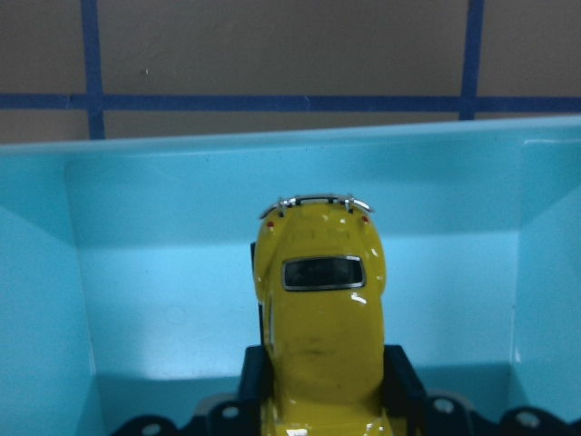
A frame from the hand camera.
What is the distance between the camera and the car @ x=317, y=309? Approx. 12.8 cm.
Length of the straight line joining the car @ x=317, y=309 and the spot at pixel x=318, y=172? Approx. 15.6 cm.
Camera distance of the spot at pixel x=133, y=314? Approx. 29.2 cm.
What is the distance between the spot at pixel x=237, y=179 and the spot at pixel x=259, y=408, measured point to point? Approx. 18.0 cm.
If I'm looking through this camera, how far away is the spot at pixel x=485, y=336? Approx. 29.6 cm.
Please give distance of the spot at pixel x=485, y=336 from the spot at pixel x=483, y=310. Approx. 2.0 cm.
